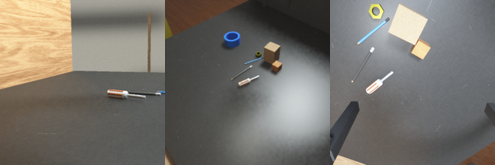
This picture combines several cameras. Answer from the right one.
(1) Shift the hand to face the nut: how much over and up or down (centimeters)?
Solution: Left: 10.7 cm, then up: 5.3 cm.
(2) Right or left: which way to slide the gripper toward the pencil at (373, 30)?
Solution: Left.
(3) What's the left-right separation from the fingertips to the screwdriver (centimeters)?
Solution: Left: 11.8 cm.
(4) Gripper needs to go left or right to reach the pen at (363, 64)?
Solution: Left.
(5) What's the fingertip-to-target distance if the target is the cube at (420, 49) (centimeters)?
Solution: 29.3 cm.
